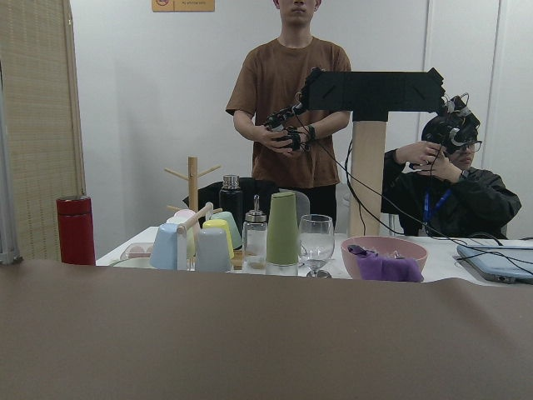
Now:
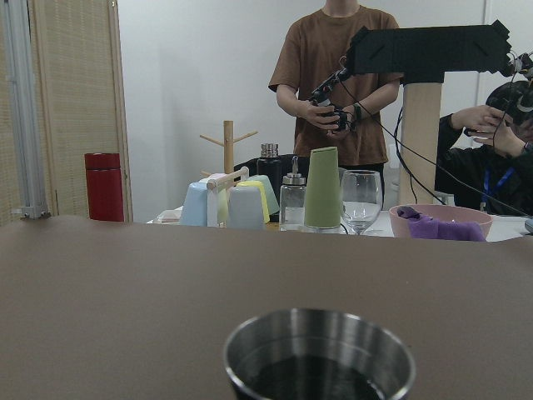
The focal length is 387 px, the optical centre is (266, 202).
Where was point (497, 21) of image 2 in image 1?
[433, 68]
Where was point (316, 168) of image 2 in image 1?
[276, 212]
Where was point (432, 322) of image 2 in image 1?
[373, 372]
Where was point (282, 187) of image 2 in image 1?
[245, 224]
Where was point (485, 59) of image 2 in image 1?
[423, 102]
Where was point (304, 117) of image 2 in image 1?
[260, 141]
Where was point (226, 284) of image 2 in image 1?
[203, 340]
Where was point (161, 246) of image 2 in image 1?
[138, 296]
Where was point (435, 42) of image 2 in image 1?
[381, 85]
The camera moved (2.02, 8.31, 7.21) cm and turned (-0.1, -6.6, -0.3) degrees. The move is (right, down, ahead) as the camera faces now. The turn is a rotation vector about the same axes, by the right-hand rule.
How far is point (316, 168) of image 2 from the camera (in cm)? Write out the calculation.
In image 1: (276, 212)
Lens distortion: small
Without the rotation = (276, 212) rotated by (0.1, 6.6, 0.3) degrees = (321, 212)
Disparity in y = 212 − 168 = 44 px
Pixels from centre = 212 − 202 = 10 px
Depth = (focal length × move down − pixels from centre × move ahead) ÷ disparity = (387 × 8.31 − 10 × 7.21) ÷ 44 = (3215.97 − 72.1) ÷ 44 = 3143.87 ÷ 44 = 71.5 cm
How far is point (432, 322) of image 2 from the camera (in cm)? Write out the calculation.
In image 1: (373, 372)
Lens distortion: small
Without the rotation = (373, 372) rotated by (0.1, 6.6, 0.3) degrees = (422, 379)
Disparity in y = 379 − 322 = 57 px
Pixels from centre = 379 − 202 = 177 px
Depth = (focal length × move down − pixels from centre × move ahead) ÷ disparity = (387 × 8.31 − 177 × 7.21) ÷ 57 = (3215.97 − 1276.17) ÷ 57 = 1939.8 ÷ 57 = 34.0 cm
